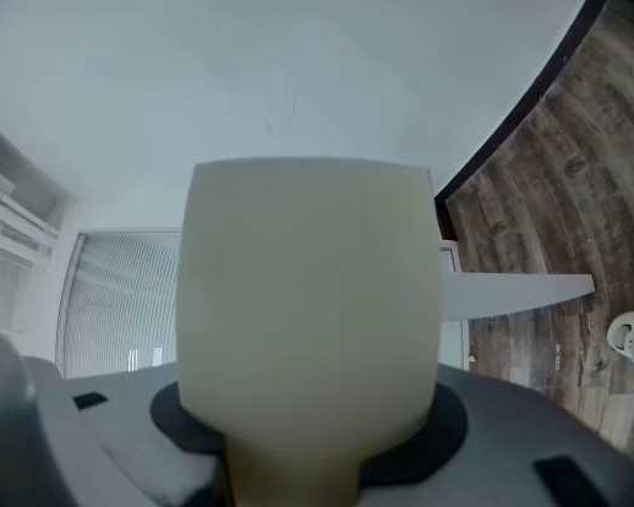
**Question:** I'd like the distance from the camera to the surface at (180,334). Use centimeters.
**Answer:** 5.0

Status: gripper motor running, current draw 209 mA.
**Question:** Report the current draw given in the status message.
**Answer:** The gripper motor is drawing 209 mA.

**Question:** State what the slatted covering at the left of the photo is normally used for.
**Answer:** blocking light and giving privacy

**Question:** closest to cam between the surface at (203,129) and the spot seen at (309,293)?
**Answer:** spot seen at (309,293)

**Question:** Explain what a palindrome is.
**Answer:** A palindrome is a word or phrase that reads the same forwards and backwards.

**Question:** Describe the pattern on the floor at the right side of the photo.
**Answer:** brown wood-plank grain

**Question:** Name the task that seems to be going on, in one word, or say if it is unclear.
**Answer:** Unclear

